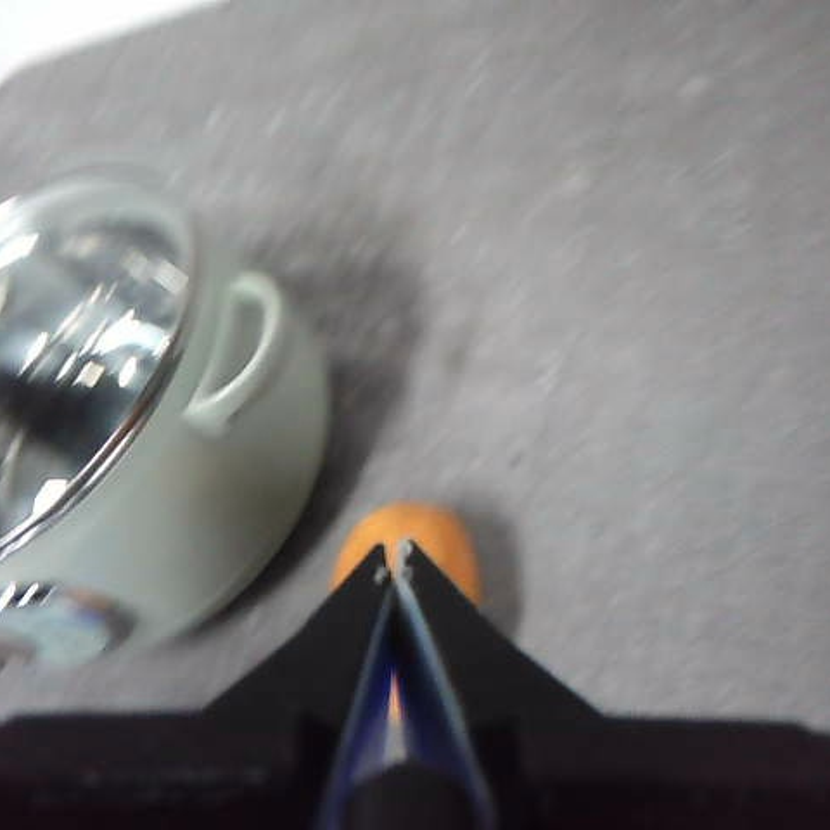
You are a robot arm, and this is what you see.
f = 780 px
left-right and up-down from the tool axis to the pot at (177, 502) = 95mm to the left, then 87mm down
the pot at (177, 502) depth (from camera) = 340mm
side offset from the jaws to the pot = 95mm to the left
